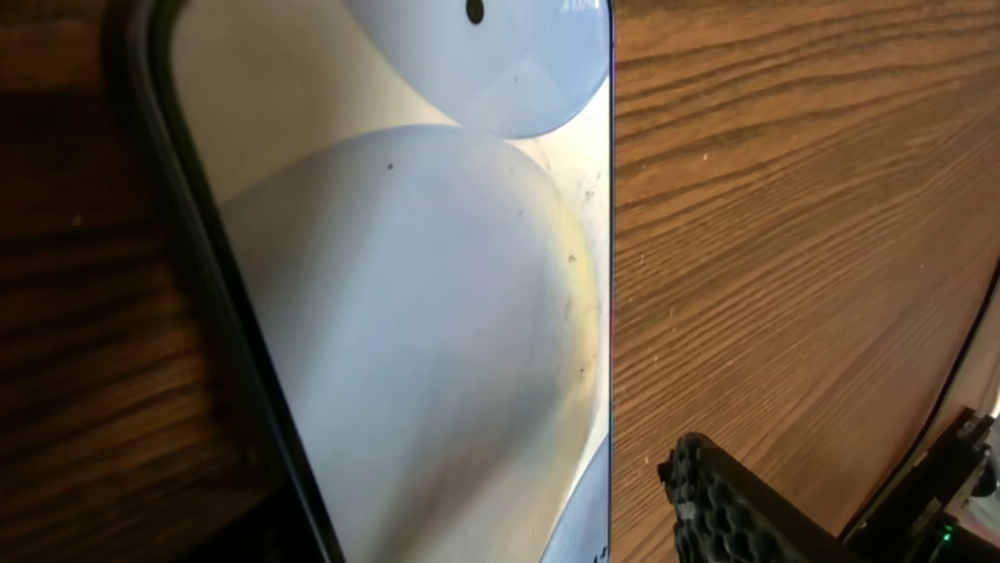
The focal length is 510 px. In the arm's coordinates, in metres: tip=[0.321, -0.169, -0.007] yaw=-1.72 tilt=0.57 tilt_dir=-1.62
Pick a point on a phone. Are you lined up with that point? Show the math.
Phone: at (377, 132)
Where the gripper would land: (480, 444)
Offset right in the image: about -0.014 m
Offset up in the image: about 0.060 m
Image right, in the arm's axes = (cos(yaw), sin(yaw)) = (cos(-1.72), sin(-1.72)) = (-0.149, -0.989)
Image up, in the arm's axes = (-sin(yaw), cos(yaw)) = (0.989, -0.149)
Move = offset right * image right + offset up * image up = -0.014 * (-0.149, -0.989) + 0.060 * (0.989, -0.149) = (0.061, 0.005) m
New position = tip + move = (0.321, -0.169) + (0.061, 0.005) = (0.382, -0.164) m
Distance to move = sqrt(0.061^2 + 0.005^2) = 0.061 m
Lined up (within 0.02 m)? 0.061 >= 0.02, so no
